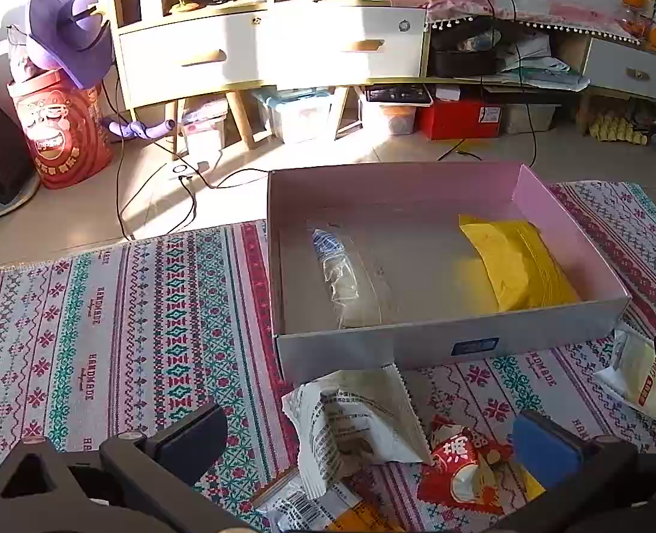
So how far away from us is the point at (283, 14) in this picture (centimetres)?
The depth is 93.7 cm.
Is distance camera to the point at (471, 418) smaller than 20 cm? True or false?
False.
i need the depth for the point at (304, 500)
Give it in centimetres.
Around 20.7 cm.
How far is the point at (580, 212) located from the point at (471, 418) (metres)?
Best guess: 0.296 m.
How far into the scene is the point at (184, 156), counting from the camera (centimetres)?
Roughly 116.8 cm from the viewpoint.
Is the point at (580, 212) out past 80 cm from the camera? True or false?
False.
